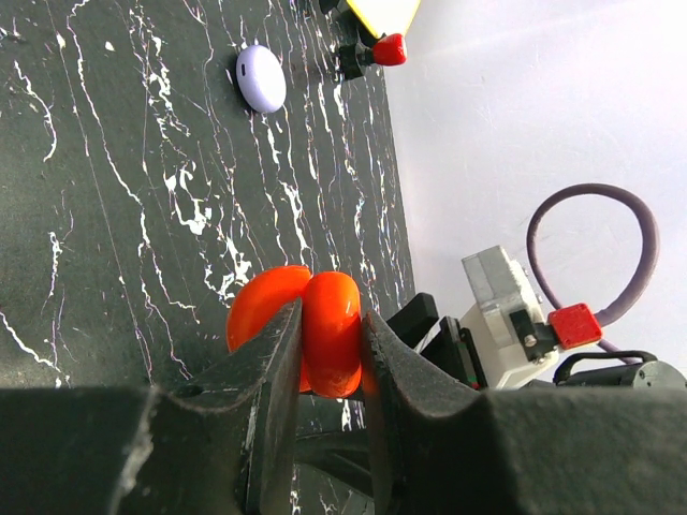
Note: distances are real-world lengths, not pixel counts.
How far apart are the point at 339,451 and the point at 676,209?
2.214 feet

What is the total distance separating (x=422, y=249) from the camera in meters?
0.798

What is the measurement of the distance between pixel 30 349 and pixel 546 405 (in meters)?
0.194

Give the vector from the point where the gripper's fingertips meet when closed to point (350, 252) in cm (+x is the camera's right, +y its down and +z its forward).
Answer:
(1.9, -2.8, 34.6)

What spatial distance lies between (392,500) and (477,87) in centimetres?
73.7

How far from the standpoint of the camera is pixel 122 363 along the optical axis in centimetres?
20.5

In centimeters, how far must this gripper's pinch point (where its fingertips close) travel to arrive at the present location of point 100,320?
11.8

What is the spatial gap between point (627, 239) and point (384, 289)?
1.357 ft

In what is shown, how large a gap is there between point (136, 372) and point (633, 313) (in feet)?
2.555

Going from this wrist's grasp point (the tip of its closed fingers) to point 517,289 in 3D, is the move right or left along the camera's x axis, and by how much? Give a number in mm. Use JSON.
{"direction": "right", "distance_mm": 91}

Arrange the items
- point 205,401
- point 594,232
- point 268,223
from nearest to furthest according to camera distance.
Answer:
point 205,401 → point 268,223 → point 594,232

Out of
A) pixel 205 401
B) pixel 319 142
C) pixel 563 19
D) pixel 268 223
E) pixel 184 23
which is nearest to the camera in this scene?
pixel 205 401

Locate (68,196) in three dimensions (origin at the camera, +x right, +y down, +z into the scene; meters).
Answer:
(-0.119, -0.028, 0.186)

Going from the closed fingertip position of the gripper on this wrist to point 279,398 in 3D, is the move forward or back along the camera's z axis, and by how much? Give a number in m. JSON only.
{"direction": "back", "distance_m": 0.058}

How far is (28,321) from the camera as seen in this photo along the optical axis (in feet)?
0.546

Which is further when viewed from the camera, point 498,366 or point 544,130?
point 544,130

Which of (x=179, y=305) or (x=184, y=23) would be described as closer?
(x=179, y=305)

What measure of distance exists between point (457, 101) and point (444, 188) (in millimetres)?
147

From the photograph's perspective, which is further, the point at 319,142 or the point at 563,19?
the point at 563,19

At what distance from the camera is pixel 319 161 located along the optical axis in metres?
0.437

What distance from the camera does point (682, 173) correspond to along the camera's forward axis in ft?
2.043

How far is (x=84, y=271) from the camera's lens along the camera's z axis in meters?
0.190

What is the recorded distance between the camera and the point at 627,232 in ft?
2.201

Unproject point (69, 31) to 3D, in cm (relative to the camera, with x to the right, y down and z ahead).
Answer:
(-12.3, -10.6, 19.2)

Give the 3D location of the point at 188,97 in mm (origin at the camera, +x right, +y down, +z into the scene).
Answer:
(-93, -103, 263)

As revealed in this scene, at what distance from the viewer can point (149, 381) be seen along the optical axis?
21.8cm

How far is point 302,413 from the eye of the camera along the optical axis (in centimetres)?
36.0
